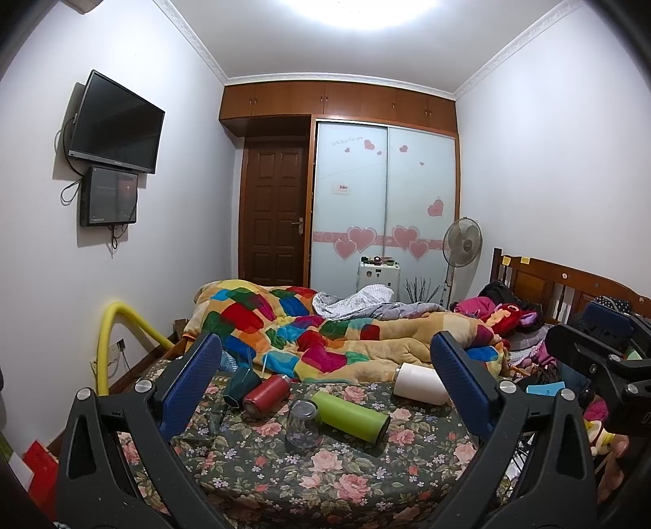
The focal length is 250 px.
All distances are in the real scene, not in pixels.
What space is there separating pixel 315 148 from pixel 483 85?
1.783 metres

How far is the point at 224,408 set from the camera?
1.592ft

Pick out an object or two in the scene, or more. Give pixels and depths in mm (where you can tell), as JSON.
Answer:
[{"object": "yellow tube", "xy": [103, 346]}, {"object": "clear glass cup", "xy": [302, 424]}, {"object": "patchwork quilt", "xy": [326, 334]}, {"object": "wooden headboard", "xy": [570, 285]}, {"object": "red bottle", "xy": [267, 395], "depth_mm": 471}, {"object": "floral cloth", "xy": [326, 480]}]

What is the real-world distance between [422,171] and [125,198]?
8.152 feet

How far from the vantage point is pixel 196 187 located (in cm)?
198.5

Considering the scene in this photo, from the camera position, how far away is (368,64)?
1.798 m

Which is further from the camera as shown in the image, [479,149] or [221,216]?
[221,216]

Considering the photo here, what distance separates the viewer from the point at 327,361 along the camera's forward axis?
83.2cm

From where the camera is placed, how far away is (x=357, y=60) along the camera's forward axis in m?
1.762

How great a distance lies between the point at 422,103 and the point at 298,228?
205.7 cm

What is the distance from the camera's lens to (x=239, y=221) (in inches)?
117.55

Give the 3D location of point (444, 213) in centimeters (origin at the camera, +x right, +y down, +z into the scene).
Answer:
(121.8, -49.7, 233.1)

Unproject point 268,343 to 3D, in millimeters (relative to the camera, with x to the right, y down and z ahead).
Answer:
(-220, 312, 910)

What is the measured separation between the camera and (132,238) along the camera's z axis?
1193mm

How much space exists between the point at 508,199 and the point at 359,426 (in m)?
1.876

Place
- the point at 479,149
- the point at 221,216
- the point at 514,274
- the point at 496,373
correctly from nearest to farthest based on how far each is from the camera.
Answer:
the point at 496,373 → the point at 514,274 → the point at 479,149 → the point at 221,216

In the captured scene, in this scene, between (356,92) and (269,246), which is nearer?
(356,92)

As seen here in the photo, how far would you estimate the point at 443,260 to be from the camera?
2.384m
